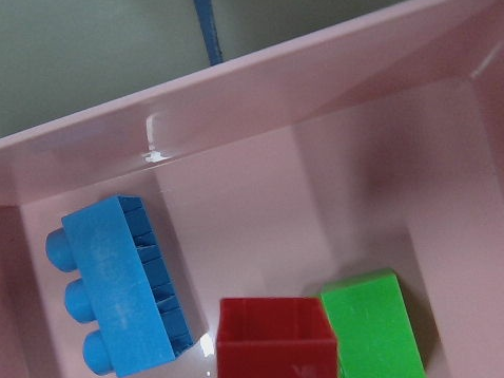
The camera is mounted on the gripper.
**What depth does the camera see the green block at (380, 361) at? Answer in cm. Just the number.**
24.0

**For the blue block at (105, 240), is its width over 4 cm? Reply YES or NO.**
YES.

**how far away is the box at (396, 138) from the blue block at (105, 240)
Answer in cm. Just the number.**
16.8

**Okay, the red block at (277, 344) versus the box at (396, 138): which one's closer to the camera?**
red block

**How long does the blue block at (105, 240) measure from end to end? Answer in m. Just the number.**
0.094

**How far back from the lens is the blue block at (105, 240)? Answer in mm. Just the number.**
270

